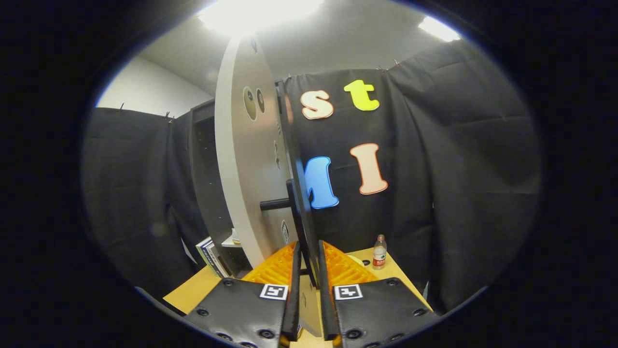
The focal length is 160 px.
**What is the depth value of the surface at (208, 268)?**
67.0 centimeters.

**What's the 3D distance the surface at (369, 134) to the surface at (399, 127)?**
19.2 centimeters.

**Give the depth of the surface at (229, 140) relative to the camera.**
10.0 centimeters.

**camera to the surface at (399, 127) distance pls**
74.5 centimeters.

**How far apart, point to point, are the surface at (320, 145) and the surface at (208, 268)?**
108.9 centimeters.

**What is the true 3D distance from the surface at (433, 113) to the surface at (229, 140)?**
90.9 centimeters.

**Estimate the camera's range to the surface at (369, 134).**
78.0 centimeters.

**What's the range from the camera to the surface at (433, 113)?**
57.2 centimeters.

